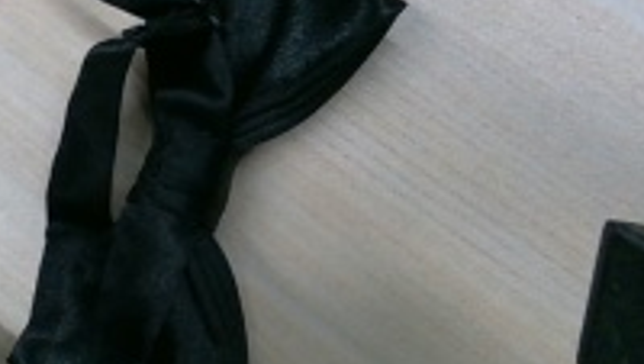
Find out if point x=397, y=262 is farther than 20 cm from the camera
no
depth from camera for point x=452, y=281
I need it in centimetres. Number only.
14.7
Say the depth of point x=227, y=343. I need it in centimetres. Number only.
13.5
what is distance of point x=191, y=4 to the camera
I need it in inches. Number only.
5.5
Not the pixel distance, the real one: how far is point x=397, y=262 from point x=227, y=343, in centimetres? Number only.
3.8
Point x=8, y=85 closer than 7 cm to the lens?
no
